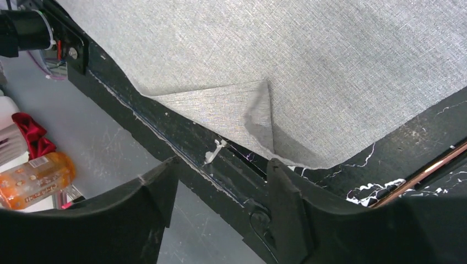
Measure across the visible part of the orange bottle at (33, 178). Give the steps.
True size ≈ 9.7 cm
Endpoints: (27, 162), (42, 198)
Apparent size = √((42 − 27)² + (198 − 162)²) = 39 px
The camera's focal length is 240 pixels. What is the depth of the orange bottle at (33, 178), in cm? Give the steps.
Distance from the camera = focal length × true size / apparent size = 240 × 9.7 / 39 = 59.7 cm
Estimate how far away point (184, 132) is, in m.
0.351
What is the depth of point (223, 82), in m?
0.280
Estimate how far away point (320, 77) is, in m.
0.223
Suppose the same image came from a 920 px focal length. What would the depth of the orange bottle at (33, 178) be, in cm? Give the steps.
Distance from the camera = focal length × true size / apparent size = 920 × 9.7 / 39 = 228.8 cm
